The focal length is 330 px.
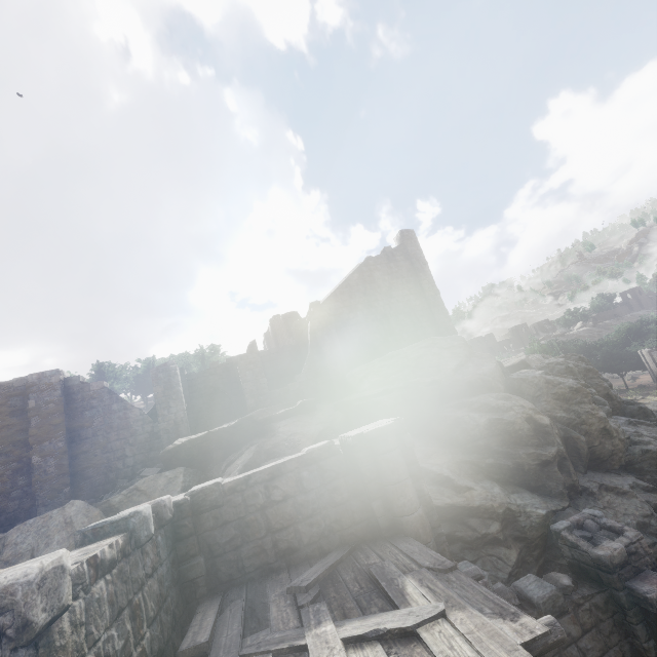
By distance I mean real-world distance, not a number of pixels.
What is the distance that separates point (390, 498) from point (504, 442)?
8.41 m

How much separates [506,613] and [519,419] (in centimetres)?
1082

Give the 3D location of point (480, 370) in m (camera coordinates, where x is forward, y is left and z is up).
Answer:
(16.42, -7.62, -2.08)

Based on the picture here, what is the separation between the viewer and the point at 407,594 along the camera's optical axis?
439cm

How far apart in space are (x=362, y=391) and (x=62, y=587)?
16052mm

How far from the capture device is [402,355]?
18922mm

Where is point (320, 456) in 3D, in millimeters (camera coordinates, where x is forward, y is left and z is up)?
(7125, 167, -2772)

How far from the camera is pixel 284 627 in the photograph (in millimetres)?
4406

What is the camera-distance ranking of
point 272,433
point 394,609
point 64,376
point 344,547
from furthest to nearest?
point 64,376 → point 272,433 → point 344,547 → point 394,609

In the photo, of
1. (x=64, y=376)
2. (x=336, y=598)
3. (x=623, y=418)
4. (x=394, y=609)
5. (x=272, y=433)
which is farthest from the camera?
(x=623, y=418)

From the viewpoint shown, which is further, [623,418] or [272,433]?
[623,418]

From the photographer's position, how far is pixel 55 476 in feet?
50.4

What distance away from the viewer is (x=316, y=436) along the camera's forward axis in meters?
15.3

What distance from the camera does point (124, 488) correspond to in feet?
47.6

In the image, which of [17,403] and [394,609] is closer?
[394,609]

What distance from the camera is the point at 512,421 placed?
507 inches

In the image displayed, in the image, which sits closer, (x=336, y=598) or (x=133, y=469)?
(x=336, y=598)

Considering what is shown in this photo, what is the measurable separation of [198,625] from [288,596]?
1345mm

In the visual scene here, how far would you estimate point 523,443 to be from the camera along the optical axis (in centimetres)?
1280

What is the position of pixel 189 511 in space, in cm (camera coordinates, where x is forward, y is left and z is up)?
(616, 261, -343)

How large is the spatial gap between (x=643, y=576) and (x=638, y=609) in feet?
2.22

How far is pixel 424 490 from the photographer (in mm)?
7121

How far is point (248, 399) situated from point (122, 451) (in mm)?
6649
